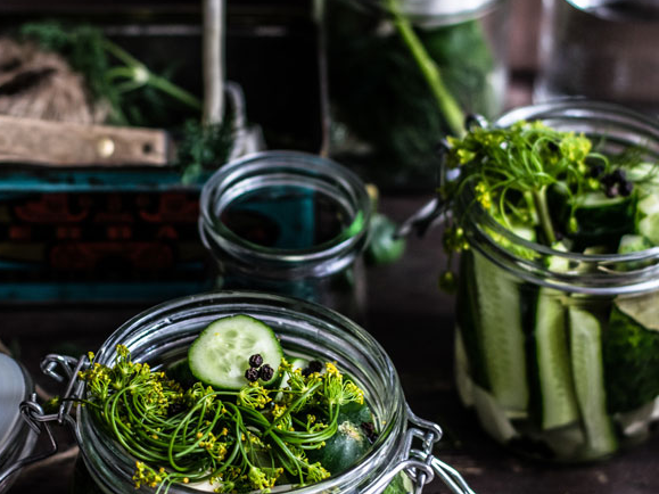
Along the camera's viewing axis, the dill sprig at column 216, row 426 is 57 centimetres out.
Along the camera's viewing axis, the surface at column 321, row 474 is 56 centimetres out.
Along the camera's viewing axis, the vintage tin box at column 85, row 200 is 74 centimetres out.
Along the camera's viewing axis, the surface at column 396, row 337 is 76 centimetres out.
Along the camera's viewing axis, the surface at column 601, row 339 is 65 centimetres out.
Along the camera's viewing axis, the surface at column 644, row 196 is 65 centimetres out.
